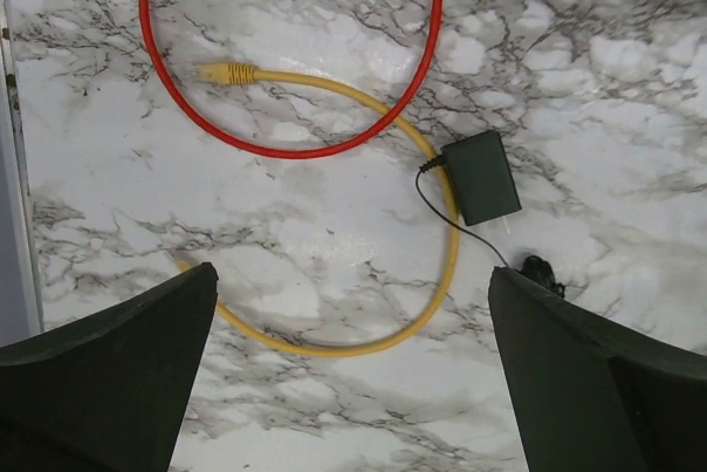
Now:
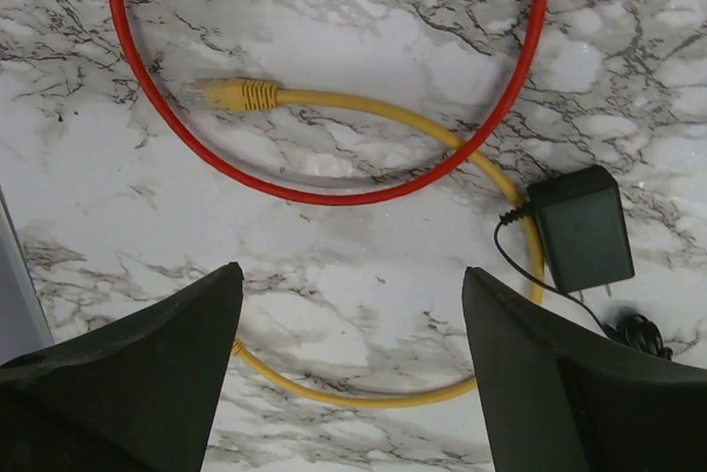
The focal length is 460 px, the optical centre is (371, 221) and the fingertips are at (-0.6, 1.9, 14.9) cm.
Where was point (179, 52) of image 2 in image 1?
[184, 42]
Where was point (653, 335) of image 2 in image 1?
[548, 273]
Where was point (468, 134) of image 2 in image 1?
[394, 104]
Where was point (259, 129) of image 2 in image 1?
[239, 102]
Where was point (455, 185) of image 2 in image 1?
[387, 147]
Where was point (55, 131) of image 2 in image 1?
[79, 104]
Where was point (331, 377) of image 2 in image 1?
[287, 331]
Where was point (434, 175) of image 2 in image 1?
[369, 133]
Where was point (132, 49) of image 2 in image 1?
[150, 38]
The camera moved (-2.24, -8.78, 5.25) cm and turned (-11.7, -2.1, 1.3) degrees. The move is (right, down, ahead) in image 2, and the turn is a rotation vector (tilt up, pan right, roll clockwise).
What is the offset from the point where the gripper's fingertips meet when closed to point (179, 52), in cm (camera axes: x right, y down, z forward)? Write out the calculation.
In image 1: (184, 42)
Lens distortion: small
Without the rotation = (184, 42) rotated by (11.7, 2.1, -1.3) degrees = (179, -69)
Disparity in y = -69 - 52 = -121 px
Pixels from centre = -69 - 221 = -290 px
Depth = (focal length * move down - pixels from centre * move ahead) / disparity = (460 * (-8.78) - (-290) * 5.25) / (-121) = (-4038.8 - (-1522.5)) / (-121) = -2516.3 / (-121) = 20.8 cm
Right of the camera = (x - centre x) * depth / focal length = (179 - 371) * 20.8 / 460 = -8.7 cm
Down from the camera = (y - centre y) * depth / focal length = (52 - 221) * 20.8 / 460 = -7.6 cm
From the fingertips = (right, down, depth) - fingertips = (-8.7, -7.6, 20.8) - (-0.6, 1.9, 14.9) = (-8.1, -9.5, 5.9) cm
Between the fingers? no
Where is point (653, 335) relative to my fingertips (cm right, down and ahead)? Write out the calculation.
In image 1: (548, 273)
Lens distortion: small
Without the rotation = (548, 273) rotated by (11.7, 2.1, -1.3) degrees = (568, 175)
Disparity in y = 175 - 335 = -160 px
Pixels from centre = 175 - 221 = -46 px
Depth = (focal length * move down - pixels from centre * move ahead) / disparity = (460 * (-8.78) - (-46) * 5.25) / (-160) = (-4038.8 - (-241.5)) / (-160) = -3797.3 / (-160) = 23.7 cm
Right of the camera ≈ 14.7 cm
Down from the camera ≈ 6.0 cm
From the fingertips = (right, down, depth) - fingertips = (14.7, 6.0, 23.7) - (-0.6, 1.9, 14.9) = (15.3, 4.1, 8.8) cm
Between the fingers? no
